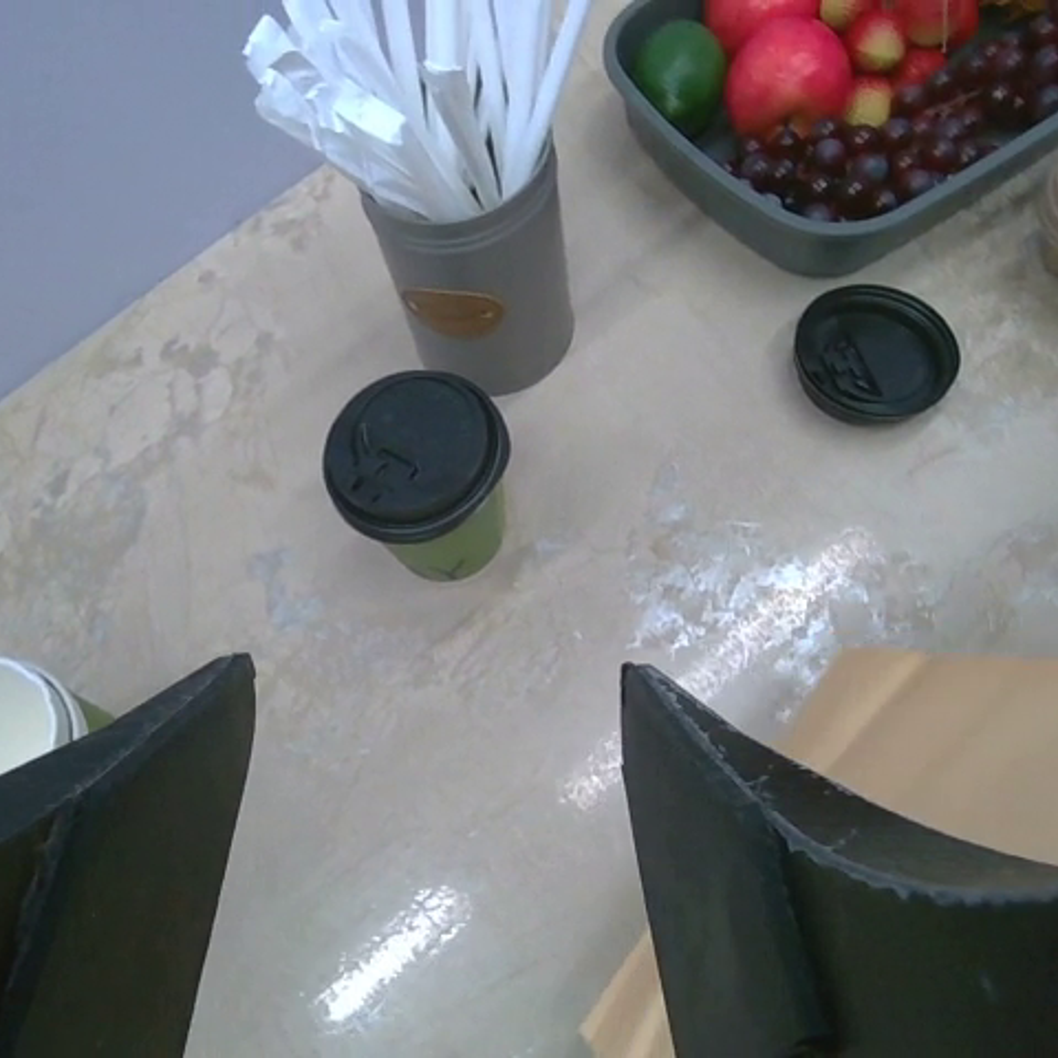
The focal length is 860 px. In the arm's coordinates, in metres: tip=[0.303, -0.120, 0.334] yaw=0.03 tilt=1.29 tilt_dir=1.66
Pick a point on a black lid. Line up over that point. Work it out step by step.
Black lid: at (419, 446)
Spot straight below the gripper: (578, 849)
Error right in the image ~ -0.057 m
Error up in the image ~ 0.171 m
Image right, in the arm's axes = (cos(yaw), sin(yaw)) = (cos(0.03), sin(0.03)) = (1.000, 0.030)
Image up, in the arm's axes = (-sin(yaw), cos(yaw)) = (-0.030, 1.000)
Move = error right * image right + error up * image up = -0.057 * (1.000, 0.030) + 0.171 * (-0.030, 1.000) = (-0.062, 0.169) m
New position = tip + move = (0.303, -0.120) + (-0.062, 0.169) = (0.241, 0.049) m
Distance to move = sqrt((-0.062)**2 + 0.169**2) = 0.180 m
Lined up before the move (within 0.02 m)? 0.180 >= 0.02, so no
